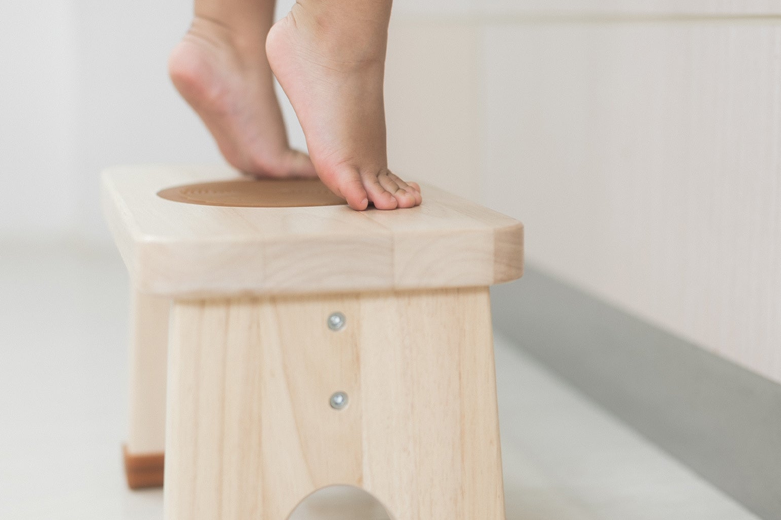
How far from the camera would you say the stool seat top at pixel (295, 237) is? Tell me briefly.
Answer: Estimated at 32.4 inches.
Please give distance of the stool leg at pixel (212, 500) from the stool seat top at pixel (295, 237). Tell me briefly.
Answer: Approximately 5.3 inches.
